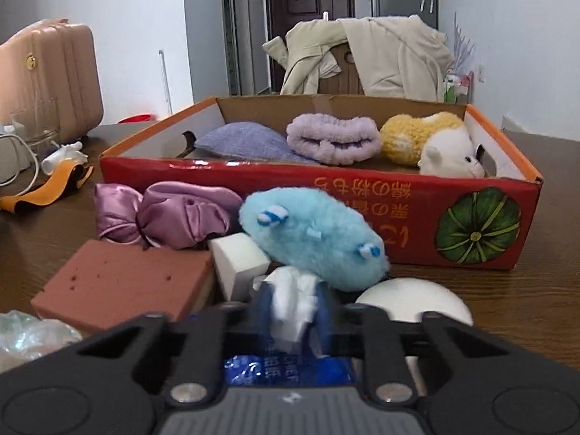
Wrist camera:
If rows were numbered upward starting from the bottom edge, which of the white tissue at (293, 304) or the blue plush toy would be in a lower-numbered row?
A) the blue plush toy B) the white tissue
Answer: B)
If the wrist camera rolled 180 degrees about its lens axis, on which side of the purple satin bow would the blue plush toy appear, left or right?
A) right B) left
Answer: B)
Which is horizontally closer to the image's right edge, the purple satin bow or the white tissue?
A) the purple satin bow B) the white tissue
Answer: B)
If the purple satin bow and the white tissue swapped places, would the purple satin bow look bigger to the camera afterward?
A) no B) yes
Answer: B)
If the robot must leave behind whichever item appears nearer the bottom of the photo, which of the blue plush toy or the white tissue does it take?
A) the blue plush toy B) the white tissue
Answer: A)
